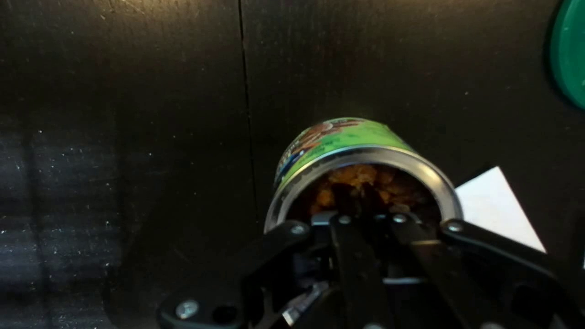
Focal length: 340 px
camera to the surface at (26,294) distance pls 235 mm
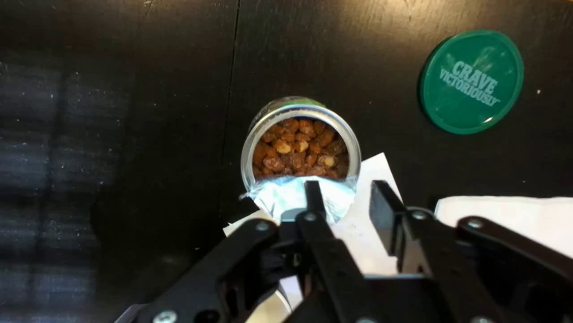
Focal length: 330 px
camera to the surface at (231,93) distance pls 278 mm
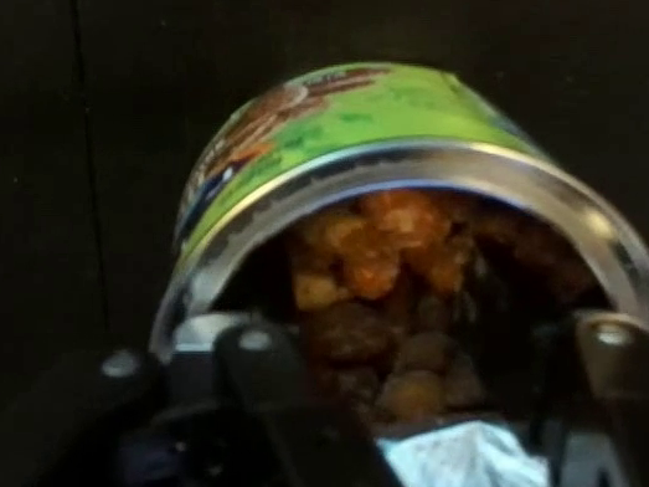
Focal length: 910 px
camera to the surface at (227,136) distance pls 189 mm
